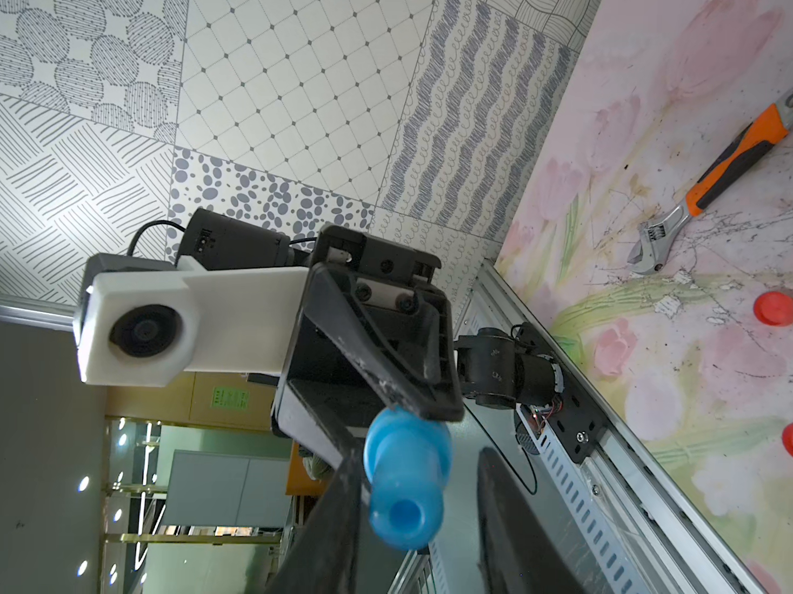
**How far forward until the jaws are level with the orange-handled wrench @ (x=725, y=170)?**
0.279 m

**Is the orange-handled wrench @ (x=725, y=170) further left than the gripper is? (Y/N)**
N

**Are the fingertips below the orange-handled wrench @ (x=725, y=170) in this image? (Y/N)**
Y

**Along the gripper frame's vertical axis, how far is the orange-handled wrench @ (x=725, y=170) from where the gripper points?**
Up 0.009 m

